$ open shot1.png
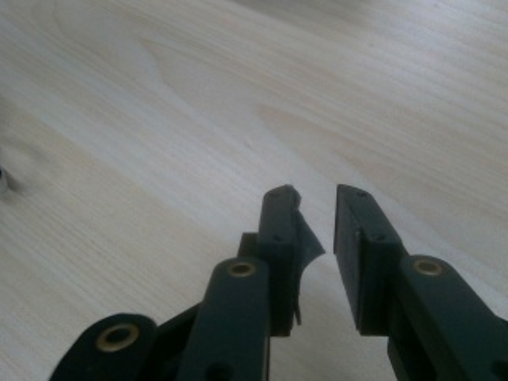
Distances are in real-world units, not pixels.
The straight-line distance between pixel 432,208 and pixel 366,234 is 8 cm.
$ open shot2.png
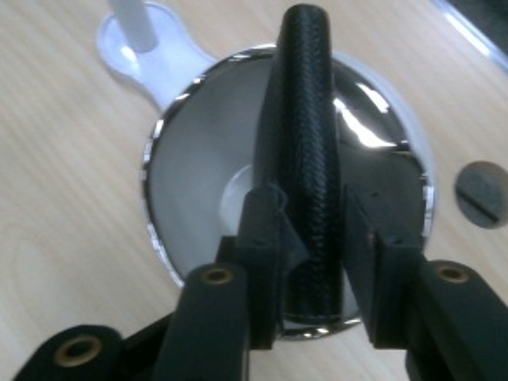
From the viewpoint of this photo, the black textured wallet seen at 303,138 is 11 cm away.
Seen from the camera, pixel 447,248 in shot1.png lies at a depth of 13 cm.
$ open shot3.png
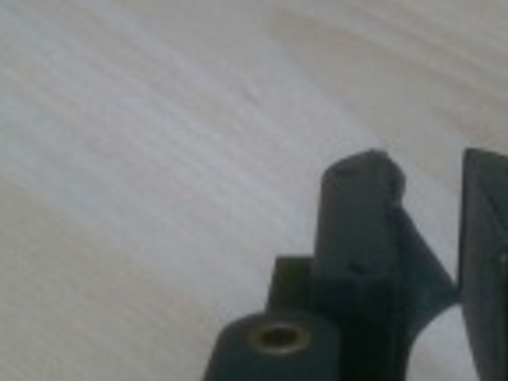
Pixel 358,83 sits 17 cm from the camera.
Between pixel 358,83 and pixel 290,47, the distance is 2 cm.
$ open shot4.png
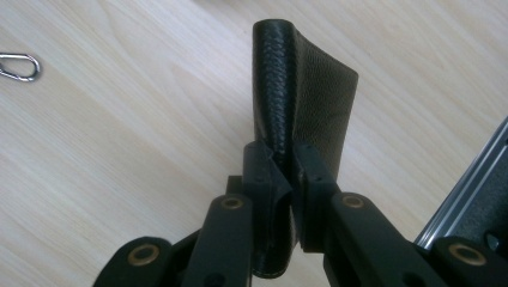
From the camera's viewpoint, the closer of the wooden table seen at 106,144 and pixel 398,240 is pixel 398,240.
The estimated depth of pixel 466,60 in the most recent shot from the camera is 25 cm.
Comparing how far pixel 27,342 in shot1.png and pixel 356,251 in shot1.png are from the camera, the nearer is pixel 356,251 in shot1.png.
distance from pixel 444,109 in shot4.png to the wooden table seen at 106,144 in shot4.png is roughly 31 cm
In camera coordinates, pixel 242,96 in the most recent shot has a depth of 23 cm.
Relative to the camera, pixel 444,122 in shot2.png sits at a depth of 27 cm.
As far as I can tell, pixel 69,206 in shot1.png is 16 cm from the camera.
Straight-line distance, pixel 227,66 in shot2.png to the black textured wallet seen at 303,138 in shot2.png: 8 cm.
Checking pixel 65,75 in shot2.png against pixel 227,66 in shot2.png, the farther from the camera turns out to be pixel 65,75 in shot2.png.
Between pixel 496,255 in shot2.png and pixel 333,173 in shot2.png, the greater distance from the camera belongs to pixel 496,255 in shot2.png.
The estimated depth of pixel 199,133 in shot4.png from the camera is 23 cm.
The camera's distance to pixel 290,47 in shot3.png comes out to 17 cm.
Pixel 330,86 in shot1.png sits 17 cm from the camera.
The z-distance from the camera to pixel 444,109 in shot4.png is 25 cm.
